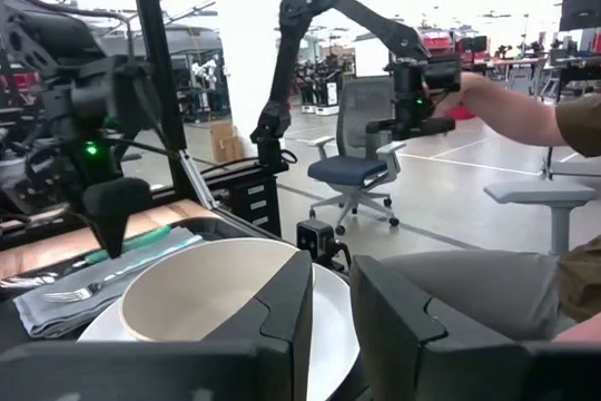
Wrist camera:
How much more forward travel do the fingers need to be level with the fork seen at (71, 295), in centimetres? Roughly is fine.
26 centimetres

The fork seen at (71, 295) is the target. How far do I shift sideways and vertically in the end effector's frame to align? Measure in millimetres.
Left by 279 millimetres / down by 191 millimetres

